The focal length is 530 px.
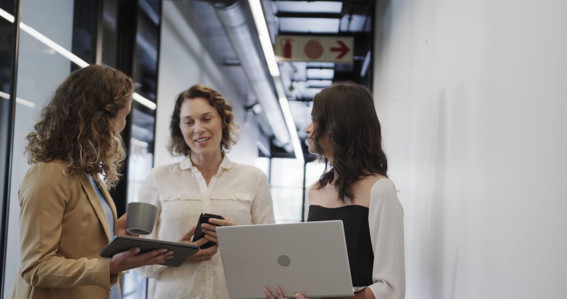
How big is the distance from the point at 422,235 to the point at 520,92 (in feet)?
4.13

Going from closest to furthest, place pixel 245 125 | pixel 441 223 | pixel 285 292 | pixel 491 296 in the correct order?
1. pixel 491 296
2. pixel 285 292
3. pixel 441 223
4. pixel 245 125

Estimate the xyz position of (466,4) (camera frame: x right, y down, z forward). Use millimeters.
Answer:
(618, -489, 1802)

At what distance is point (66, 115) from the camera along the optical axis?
1871 millimetres

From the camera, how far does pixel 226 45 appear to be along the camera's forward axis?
7.52 metres

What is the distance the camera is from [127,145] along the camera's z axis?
15.6ft

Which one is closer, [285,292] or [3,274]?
[285,292]

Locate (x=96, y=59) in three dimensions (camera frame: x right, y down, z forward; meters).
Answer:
(-1.41, -0.68, 4.03)

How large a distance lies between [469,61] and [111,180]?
1359 mm

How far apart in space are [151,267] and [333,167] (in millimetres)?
1031

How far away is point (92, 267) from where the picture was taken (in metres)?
1.78

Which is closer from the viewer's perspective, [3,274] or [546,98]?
[546,98]

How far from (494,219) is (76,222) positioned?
4.38 ft

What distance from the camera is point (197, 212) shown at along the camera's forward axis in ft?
8.38

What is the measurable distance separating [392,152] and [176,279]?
1770 mm

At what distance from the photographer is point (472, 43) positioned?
1.73 meters

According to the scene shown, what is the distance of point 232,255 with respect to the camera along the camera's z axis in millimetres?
1784

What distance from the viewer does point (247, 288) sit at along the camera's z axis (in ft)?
5.92

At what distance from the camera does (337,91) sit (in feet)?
6.75

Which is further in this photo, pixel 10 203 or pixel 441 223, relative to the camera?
pixel 10 203

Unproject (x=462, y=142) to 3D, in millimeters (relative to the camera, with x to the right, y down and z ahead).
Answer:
(605, -22, 1811)

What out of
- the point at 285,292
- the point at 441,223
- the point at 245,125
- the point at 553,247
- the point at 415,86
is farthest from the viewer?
the point at 245,125

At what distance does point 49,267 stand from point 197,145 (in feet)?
3.59
